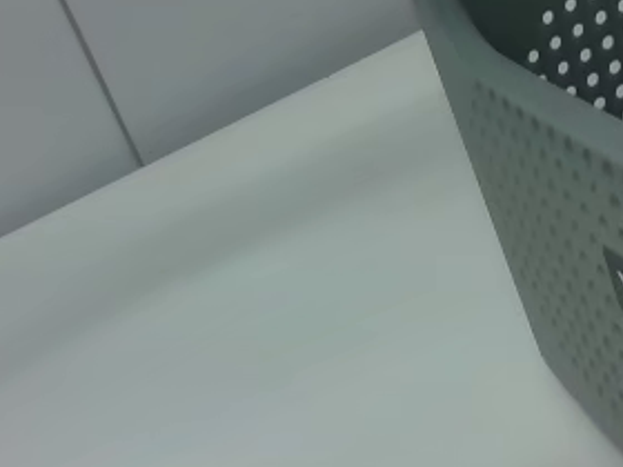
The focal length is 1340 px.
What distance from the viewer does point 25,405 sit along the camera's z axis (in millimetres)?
630

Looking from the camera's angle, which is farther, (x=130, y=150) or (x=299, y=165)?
(x=130, y=150)

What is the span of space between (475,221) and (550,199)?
0.749ft

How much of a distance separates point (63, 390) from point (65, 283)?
0.108 meters

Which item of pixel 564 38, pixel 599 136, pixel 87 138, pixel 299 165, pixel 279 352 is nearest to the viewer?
pixel 599 136

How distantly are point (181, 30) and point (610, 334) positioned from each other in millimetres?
498

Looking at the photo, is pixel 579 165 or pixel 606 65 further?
pixel 606 65

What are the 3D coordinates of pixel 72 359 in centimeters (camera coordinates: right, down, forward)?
(-11.6, 6.1, 65.1)

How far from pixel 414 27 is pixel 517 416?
0.444 metres

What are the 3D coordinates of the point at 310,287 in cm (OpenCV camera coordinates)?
(0.0, 2.5, 62.6)

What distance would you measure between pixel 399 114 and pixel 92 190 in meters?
0.217

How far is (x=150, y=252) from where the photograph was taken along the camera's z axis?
2.360 ft

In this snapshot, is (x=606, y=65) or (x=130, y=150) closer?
(x=606, y=65)

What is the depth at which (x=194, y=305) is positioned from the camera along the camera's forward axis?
2.140ft

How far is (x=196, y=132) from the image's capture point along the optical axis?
866 mm

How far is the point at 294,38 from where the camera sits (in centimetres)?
86.7

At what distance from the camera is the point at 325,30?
0.871 metres

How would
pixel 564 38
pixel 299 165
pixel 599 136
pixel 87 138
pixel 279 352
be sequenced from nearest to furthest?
pixel 599 136
pixel 564 38
pixel 279 352
pixel 299 165
pixel 87 138

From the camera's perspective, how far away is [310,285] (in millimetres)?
628

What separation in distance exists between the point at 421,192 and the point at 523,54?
178 millimetres

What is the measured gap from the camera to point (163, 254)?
2.333 ft

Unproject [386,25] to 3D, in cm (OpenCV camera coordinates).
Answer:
(4.8, -13.6, 88.3)

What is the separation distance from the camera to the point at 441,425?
0.505m
